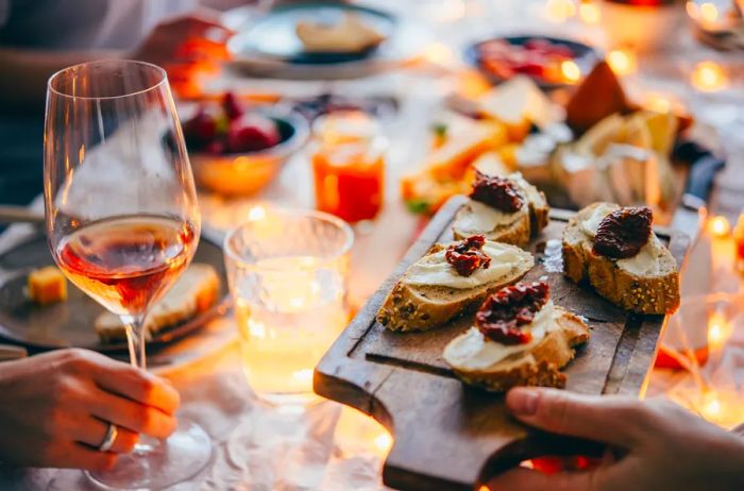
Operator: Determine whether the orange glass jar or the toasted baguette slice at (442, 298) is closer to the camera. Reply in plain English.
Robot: The toasted baguette slice is in front.
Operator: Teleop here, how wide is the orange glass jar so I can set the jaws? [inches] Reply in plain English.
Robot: It measures about 2.1 inches.
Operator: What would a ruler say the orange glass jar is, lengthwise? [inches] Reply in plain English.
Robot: I'd guess 3.3 inches.
